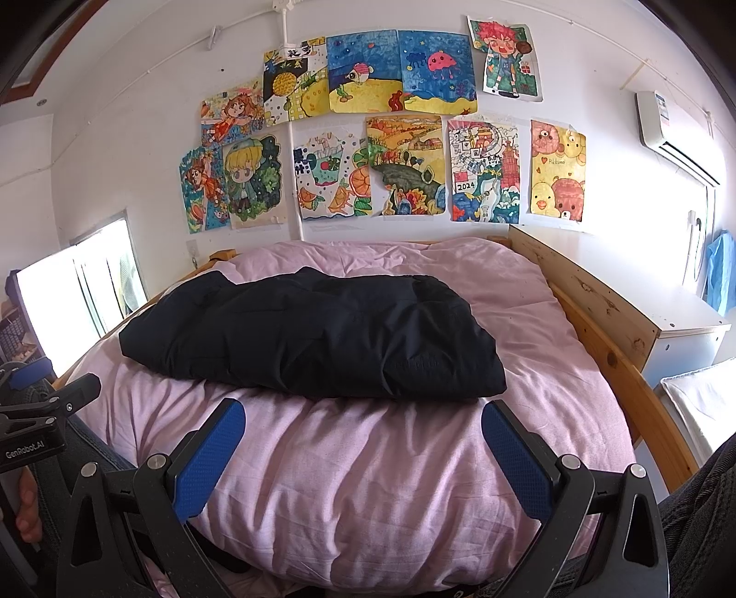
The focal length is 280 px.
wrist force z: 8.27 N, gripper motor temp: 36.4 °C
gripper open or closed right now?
It's open, with the two blue-padded fingers well apart.

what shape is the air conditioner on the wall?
long rectangular box

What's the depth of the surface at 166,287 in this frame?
~118.6 cm.

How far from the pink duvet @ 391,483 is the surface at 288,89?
~109.9 cm.

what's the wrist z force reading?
The wrist z force reads 8.27 N.

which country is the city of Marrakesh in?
Morocco

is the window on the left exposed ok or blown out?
It's blown out, with the glass almost pure white.

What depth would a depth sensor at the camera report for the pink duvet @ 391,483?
~21.1 cm.

